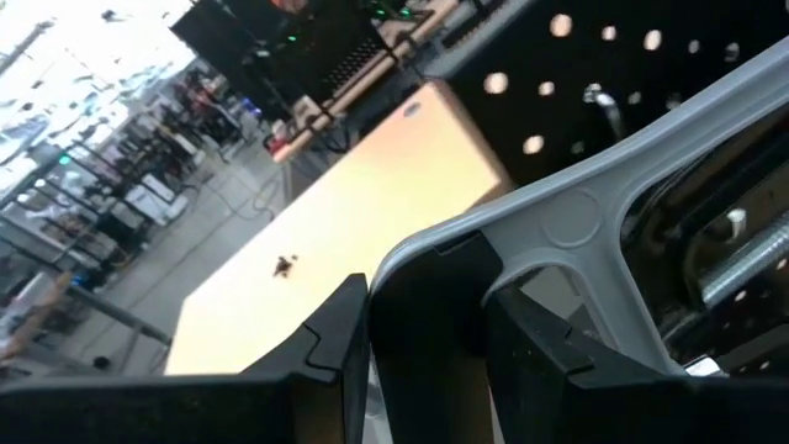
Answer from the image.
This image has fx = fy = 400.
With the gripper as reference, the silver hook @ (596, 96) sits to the right.
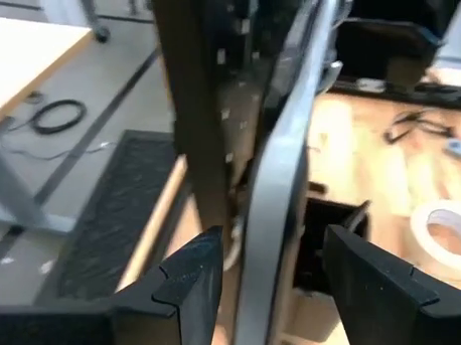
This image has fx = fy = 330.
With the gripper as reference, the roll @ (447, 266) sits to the right.
